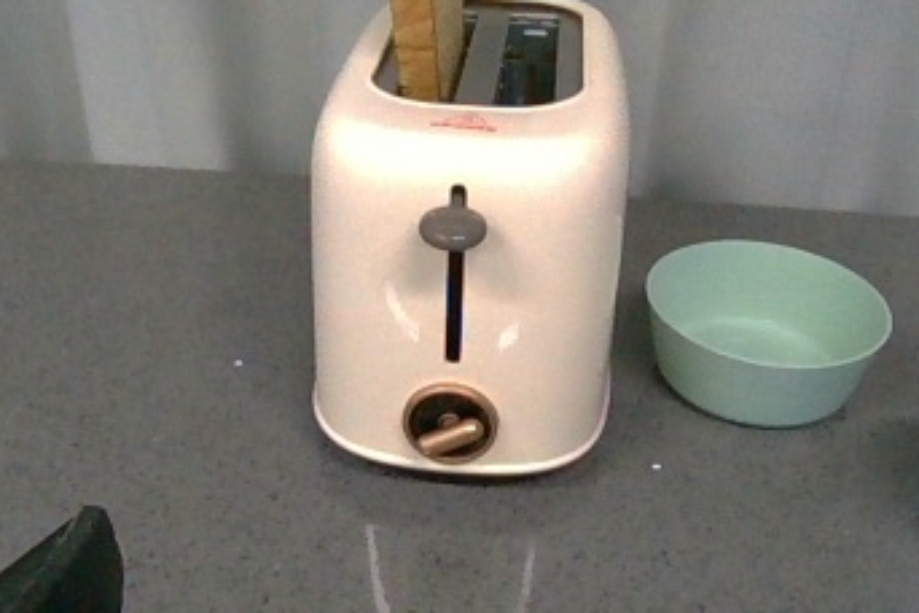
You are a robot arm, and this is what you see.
The mint green bowl measures 11.5 cm across.
The distance between the lens and the mint green bowl is 58.7 cm.
From the look of it, the cream toaster is 38.1 cm from the camera.
